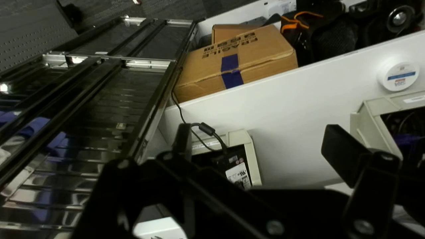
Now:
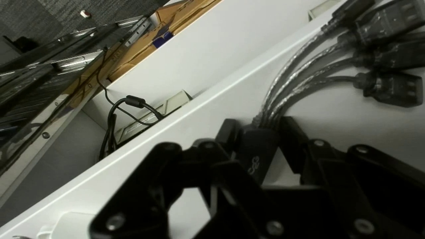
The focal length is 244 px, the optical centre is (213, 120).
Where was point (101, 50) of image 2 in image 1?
[169, 61]
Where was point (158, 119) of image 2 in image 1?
[222, 148]
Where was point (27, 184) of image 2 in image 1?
hidden
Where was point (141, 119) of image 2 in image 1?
[203, 141]
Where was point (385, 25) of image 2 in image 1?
out of view
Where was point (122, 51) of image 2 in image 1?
[180, 62]
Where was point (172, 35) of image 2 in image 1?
[240, 73]
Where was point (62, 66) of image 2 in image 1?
[129, 64]
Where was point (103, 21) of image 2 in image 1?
[150, 11]
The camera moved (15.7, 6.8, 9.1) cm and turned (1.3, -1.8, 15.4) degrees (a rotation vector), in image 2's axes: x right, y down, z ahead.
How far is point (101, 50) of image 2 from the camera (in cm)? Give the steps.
Same point in image 1: (169, 61)
Lens distortion: small
Corrected for the turn = (169, 61) rotated by (-1.3, 1.8, -15.4) degrees = (164, 80)
Disparity in x = 164 - 101 = 63 px
Pixels from centre = 164 - 213 = -49 px
Depth = (focal length * move right - pixels from centre * move ahead) / disparity = (244 * 15.7 - (-49) * 9.1) / 63 = (3830.8 - (-445.9)) / 63 = 4276.7 / 63 = 67.9 cm
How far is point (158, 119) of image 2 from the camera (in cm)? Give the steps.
Same point in image 1: (222, 148)
Lens distortion: small
Corrected for the turn = (222, 148) rotated by (-1.3, 1.8, -15.4) degrees = (238, 149)
Disparity in x = 238 - 158 = 80 px
Pixels from centre = 238 - 213 = 25 px
Depth = (focal length * move right - pixels from centre * move ahead) / disparity = (244 * 15.7 - 25 * 9.1) / 80 = (3830.8 - 227.5) / 80 = 3603.3 / 80 = 45.0 cm
